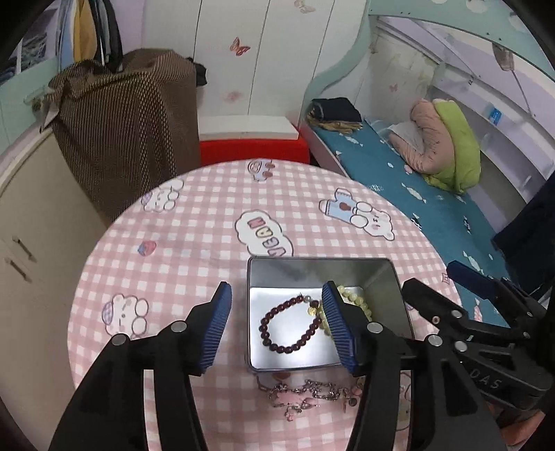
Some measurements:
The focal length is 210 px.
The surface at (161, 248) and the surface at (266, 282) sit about 0.142 m from each other.
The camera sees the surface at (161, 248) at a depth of 0.242 m.
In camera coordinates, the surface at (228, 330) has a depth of 0.197 m.
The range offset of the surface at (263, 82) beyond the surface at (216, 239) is 0.899 m.
